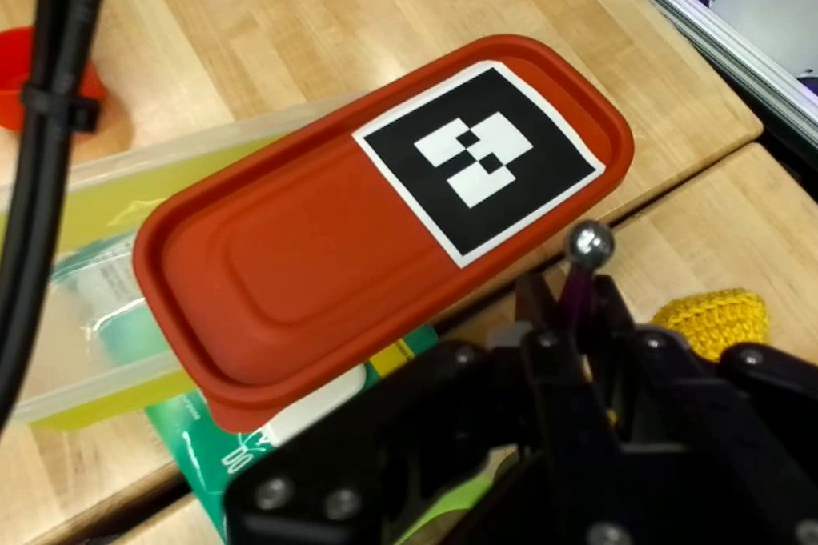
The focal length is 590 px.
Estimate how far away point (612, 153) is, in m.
0.30
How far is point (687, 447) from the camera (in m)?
0.10
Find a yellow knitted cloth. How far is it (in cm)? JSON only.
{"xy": [721, 319], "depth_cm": 33.1}
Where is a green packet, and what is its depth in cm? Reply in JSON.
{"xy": [212, 451], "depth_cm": 30.3}
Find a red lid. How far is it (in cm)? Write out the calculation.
Position in the image: (315, 250)
Opposite edges: (169, 340), (586, 80)
Size in the image = sqrt((586 - 169)^2 + (340 - 80)^2) = 491 px
Real size: about 23.4 cm
Distance = focal length * real size / size in the image = 590 * 23.4 / 491 = 28.1 cm
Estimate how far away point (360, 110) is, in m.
0.30
